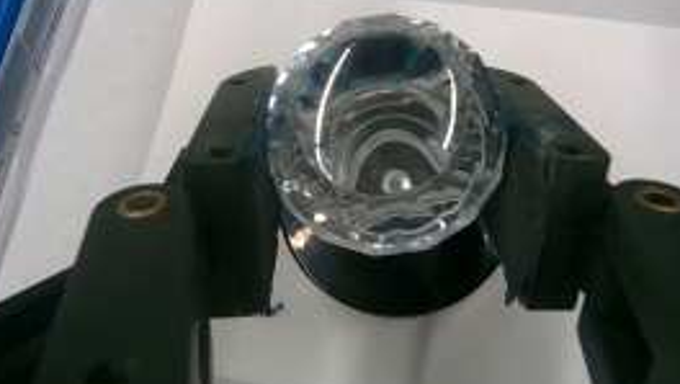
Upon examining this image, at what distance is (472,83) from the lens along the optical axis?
0.10 meters

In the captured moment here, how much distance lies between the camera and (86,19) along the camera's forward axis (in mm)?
157

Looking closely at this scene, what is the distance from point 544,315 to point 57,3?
0.15m

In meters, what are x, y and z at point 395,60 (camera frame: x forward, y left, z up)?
(0.104, -0.011, 0.025)

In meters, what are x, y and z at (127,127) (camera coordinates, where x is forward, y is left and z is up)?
(0.148, 0.057, 0.017)

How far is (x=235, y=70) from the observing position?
0.488ft

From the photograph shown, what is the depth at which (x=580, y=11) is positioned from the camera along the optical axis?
5.61 inches

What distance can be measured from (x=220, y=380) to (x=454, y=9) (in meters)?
0.11

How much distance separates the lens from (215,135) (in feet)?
0.29

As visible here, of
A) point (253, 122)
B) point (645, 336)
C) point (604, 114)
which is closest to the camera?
point (645, 336)

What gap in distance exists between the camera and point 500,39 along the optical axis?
0.469 ft

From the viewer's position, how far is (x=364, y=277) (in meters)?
0.12

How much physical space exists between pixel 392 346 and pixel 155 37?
0.340 feet

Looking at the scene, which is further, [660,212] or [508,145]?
[508,145]

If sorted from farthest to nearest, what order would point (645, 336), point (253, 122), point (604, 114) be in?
1. point (604, 114)
2. point (253, 122)
3. point (645, 336)

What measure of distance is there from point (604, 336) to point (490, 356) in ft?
0.17

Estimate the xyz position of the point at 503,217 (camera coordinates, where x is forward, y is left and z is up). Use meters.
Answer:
(0.099, -0.029, -0.004)

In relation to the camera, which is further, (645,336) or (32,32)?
(32,32)

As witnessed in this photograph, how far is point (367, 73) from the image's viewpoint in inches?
4.13

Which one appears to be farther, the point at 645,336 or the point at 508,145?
the point at 508,145

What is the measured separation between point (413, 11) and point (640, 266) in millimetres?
100

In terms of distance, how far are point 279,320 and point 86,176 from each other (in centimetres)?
6.4

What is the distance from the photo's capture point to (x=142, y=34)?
154 millimetres
